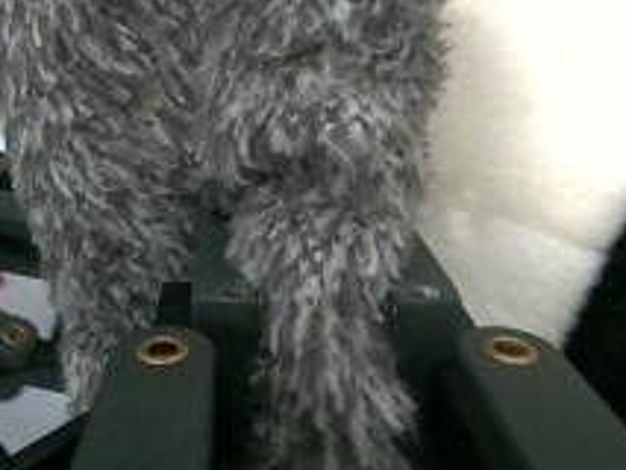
1. Can you tell how far the fuzzy grey cloth at (213, 48) is from the camera? [millimeters] Leave out the unit.
86
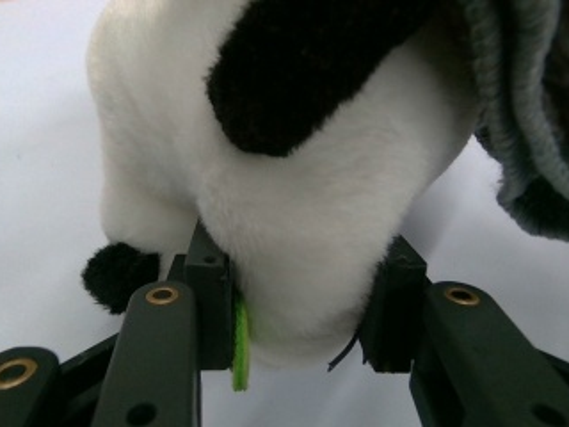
2. Can you tell how far the plush panda at (278, 178) is from the camera? [millimeters] Leave out the unit.
77
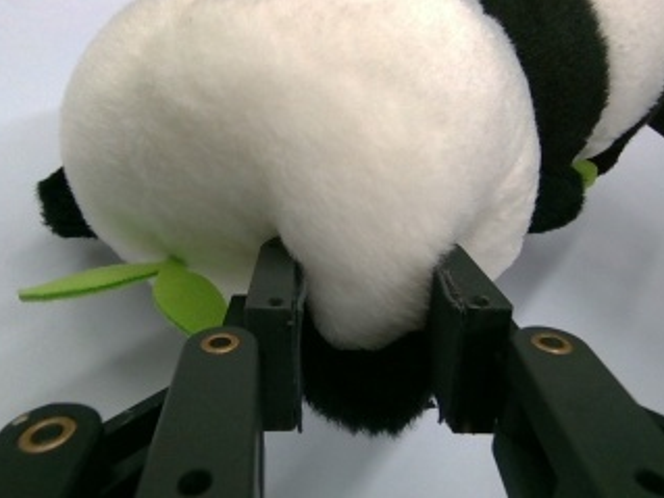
3. Can you tell how far pixel (261, 109) is from the camera? [millimeters] Leave out the unit.
98
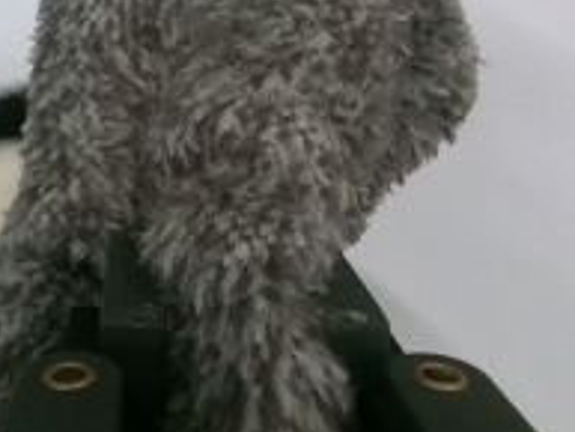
4. Can you tell how far pixel (201, 290) is from the camera? [millimeters] Leave out the unit.
79
